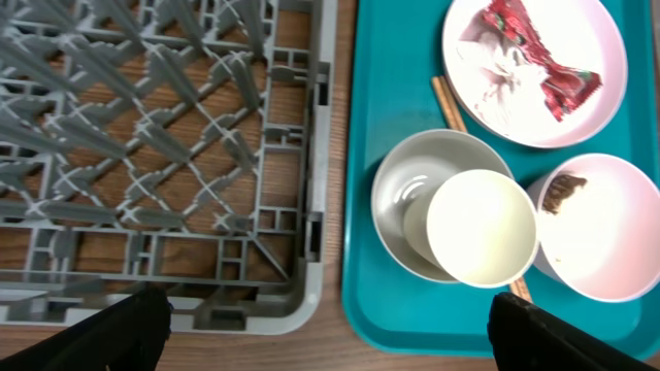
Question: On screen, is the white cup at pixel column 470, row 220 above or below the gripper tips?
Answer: Above.

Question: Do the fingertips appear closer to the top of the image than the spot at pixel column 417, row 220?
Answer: No.

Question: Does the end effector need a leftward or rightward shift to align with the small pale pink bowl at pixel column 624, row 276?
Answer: right

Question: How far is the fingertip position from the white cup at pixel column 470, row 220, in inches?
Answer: 6.1

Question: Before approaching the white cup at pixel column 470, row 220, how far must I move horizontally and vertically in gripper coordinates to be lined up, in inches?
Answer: right 3.6, down 1.7

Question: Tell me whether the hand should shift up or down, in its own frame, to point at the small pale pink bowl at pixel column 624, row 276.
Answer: down

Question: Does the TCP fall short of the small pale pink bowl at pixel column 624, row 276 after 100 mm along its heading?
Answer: Yes.

